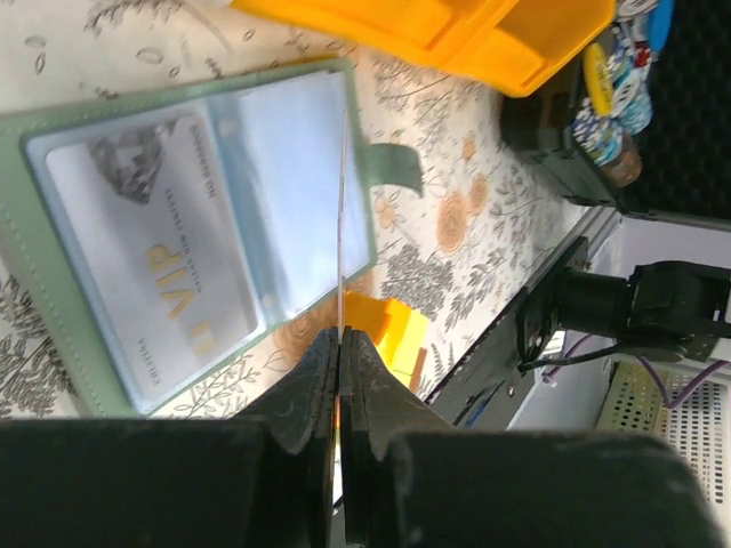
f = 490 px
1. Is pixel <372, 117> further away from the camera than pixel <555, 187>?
No
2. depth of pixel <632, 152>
Approximately 440 mm
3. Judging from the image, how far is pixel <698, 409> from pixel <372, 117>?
Approximately 805 mm
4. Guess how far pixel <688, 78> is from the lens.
Approximately 511 mm
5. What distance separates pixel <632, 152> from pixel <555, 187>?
Approximately 69 mm
